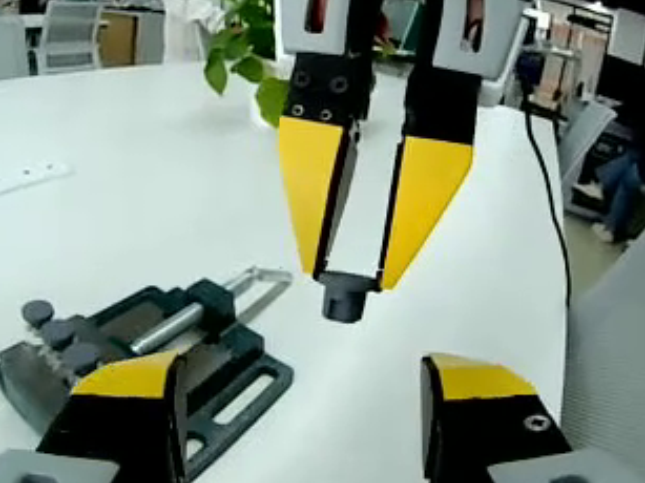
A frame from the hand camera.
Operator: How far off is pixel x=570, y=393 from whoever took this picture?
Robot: Roughly 32.5 centimetres from the viewpoint.
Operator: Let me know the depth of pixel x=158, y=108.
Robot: 83.6 centimetres, roughly.
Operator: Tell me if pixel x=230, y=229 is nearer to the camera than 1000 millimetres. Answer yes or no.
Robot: yes
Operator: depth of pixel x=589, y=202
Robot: Around 264.0 centimetres.
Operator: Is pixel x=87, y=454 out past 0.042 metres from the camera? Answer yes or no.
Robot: yes
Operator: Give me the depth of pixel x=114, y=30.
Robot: About 399.5 centimetres from the camera.
